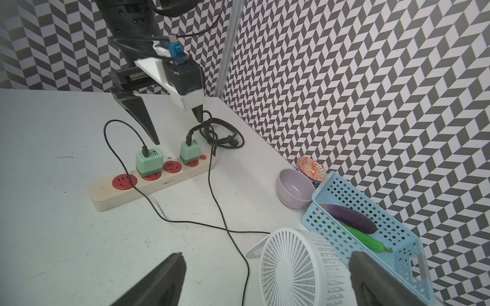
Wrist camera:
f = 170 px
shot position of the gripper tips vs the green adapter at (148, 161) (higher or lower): Lower
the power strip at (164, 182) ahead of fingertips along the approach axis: 24.7cm
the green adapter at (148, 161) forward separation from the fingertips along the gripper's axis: 24.0cm
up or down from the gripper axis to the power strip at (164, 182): Down
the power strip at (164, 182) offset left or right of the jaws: 20.0cm left
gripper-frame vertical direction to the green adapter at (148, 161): Down
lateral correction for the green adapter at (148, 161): Left
